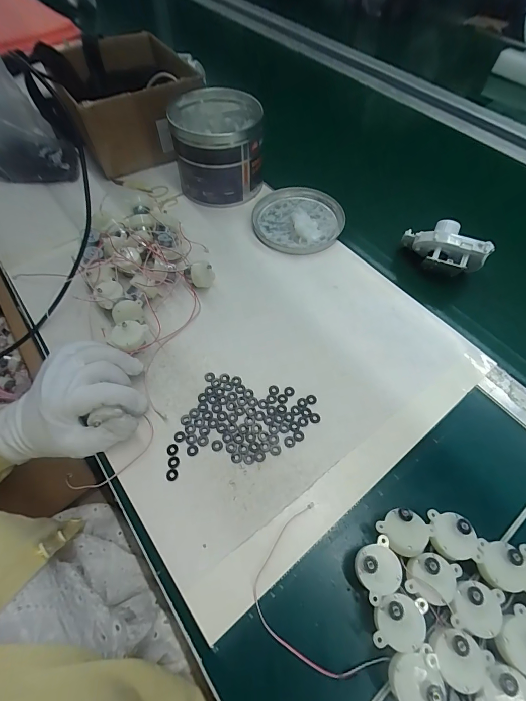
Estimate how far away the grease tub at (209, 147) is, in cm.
49.3
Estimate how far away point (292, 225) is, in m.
0.47
